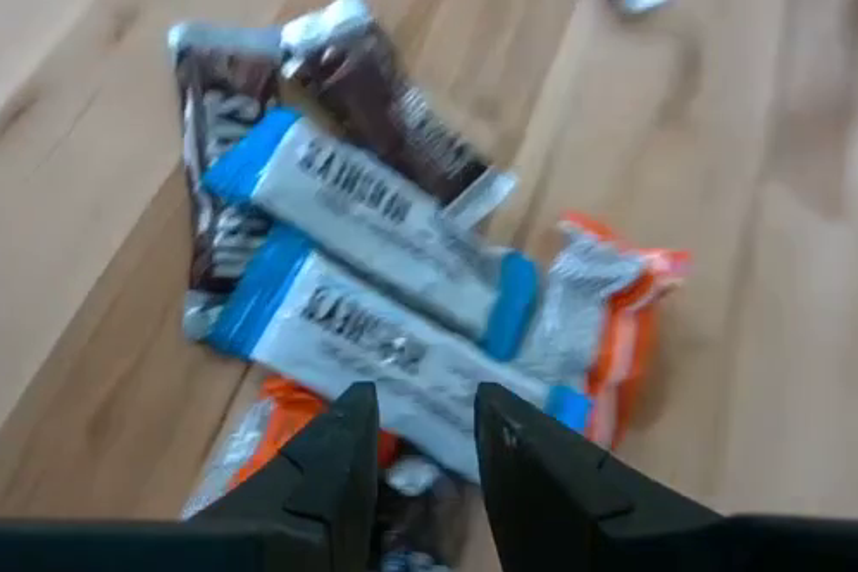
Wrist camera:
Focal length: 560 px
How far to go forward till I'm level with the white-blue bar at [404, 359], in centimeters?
That'd be 2.7cm.

